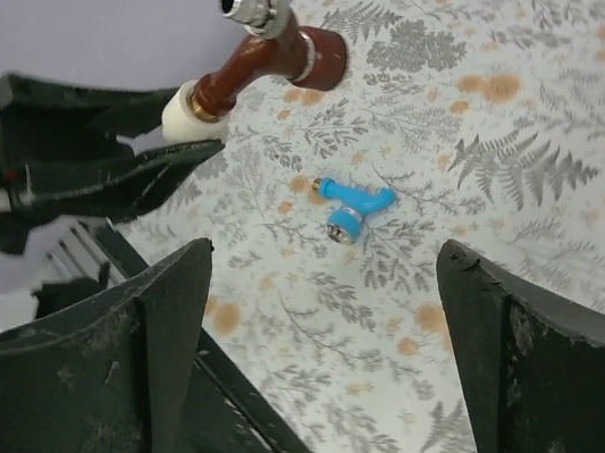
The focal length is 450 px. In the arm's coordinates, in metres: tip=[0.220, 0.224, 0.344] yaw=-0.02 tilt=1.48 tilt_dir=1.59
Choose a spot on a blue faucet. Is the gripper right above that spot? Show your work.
Blue faucet: at (360, 202)
Where the gripper would land: (470, 400)
Offset right in the image ≈ -0.084 m
Offset up in the image ≈ 0.222 m
Image right, in the arm's axes = (cos(yaw), sin(yaw)) = (cos(-0.02), sin(-0.02)) = (1.000, -0.020)
Image up, in the arm's axes = (-sin(yaw), cos(yaw)) = (0.020, 1.000)
Move = offset right × image right + offset up × image up = -0.084 × (1.000, -0.020) + 0.222 × (0.020, 1.000) = (-0.080, 0.224) m
New position = tip + move = (0.220, 0.224) + (-0.080, 0.224) = (0.140, 0.448) m
Length of the move = √((-0.080)² + 0.224²) = 0.238 m
Lined up (within 0.02 m)? 0.238 ≥ 0.02, so no
